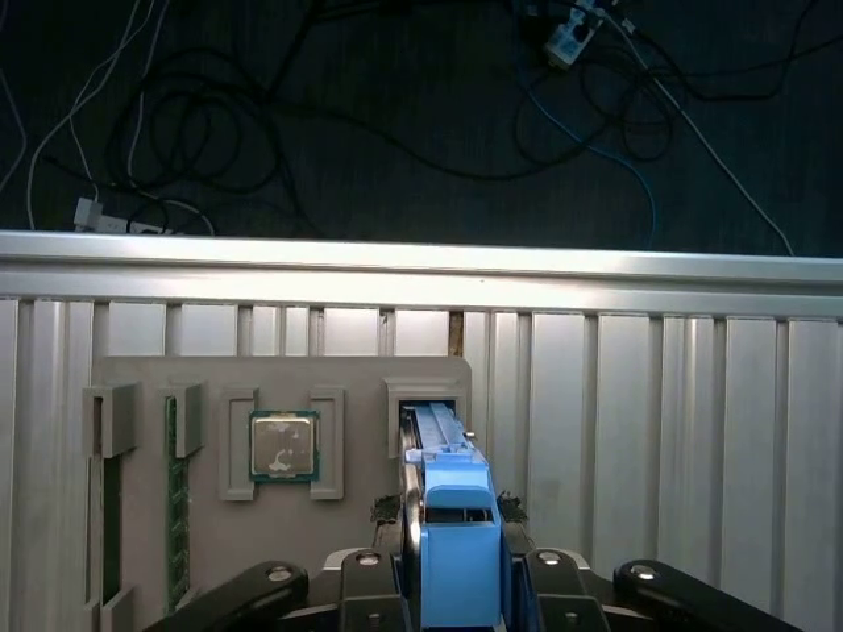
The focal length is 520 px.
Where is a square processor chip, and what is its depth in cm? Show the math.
Position in the image: (285, 445)
Endpoints: (249, 446), (318, 446)
Size in pixels = 318 - 249 = 69 px
Actual size ≈ 3.5 cm
Depth = focal length * actual size / size in pixels = 520 * 3.5 / 69 = 26.4 cm
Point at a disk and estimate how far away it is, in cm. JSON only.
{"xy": [459, 526], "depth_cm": 13.4}
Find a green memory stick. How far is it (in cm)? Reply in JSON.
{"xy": [171, 489], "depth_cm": 25.7}
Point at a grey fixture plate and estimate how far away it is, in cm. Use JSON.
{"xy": [357, 375], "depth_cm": 28.7}
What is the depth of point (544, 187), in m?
1.112
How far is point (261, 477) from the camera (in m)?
0.273
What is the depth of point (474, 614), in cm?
12.8
